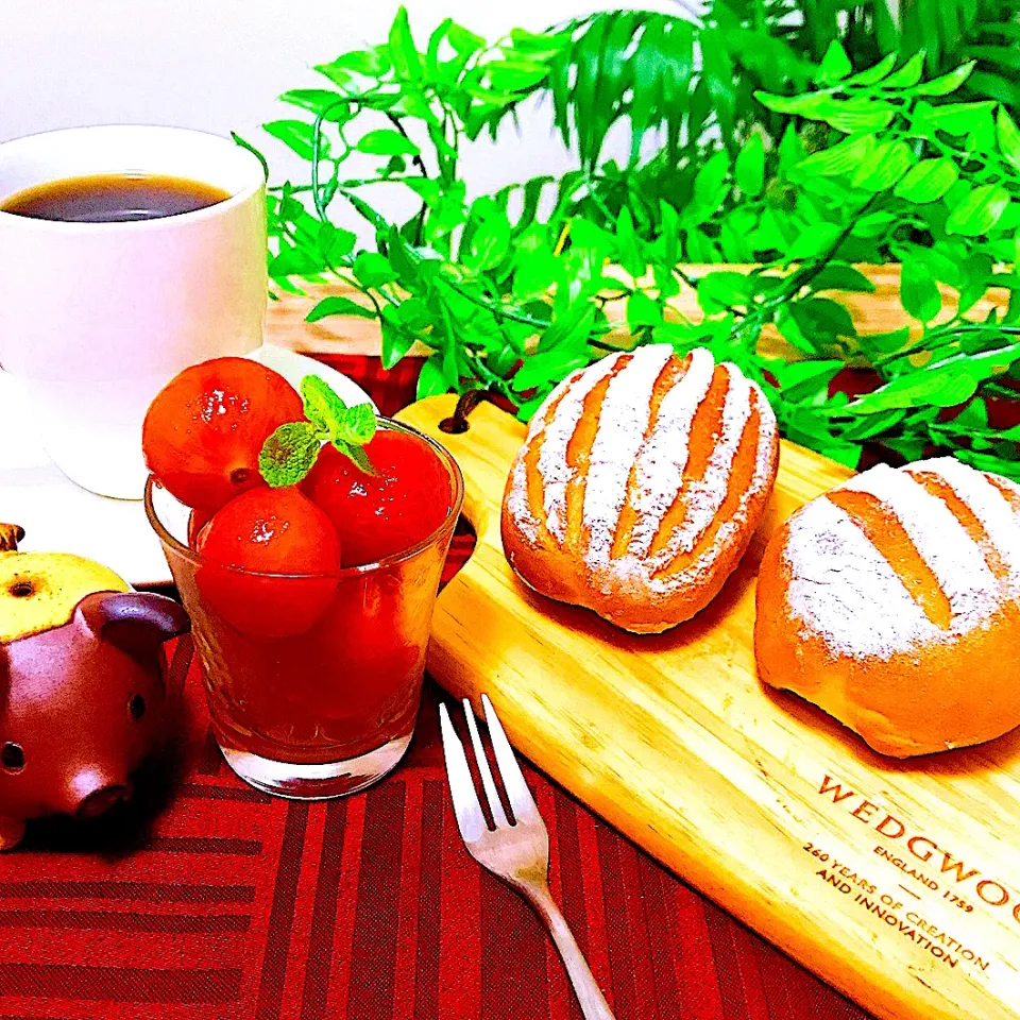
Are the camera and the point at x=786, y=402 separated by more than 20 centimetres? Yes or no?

Yes.

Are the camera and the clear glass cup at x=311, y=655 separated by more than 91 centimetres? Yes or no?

No.

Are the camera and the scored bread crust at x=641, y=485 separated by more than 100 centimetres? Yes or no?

No.

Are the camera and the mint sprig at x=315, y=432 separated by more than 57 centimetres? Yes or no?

No.

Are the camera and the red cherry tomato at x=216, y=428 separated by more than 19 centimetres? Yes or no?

Yes.

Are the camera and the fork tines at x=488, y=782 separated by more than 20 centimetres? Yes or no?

Yes.

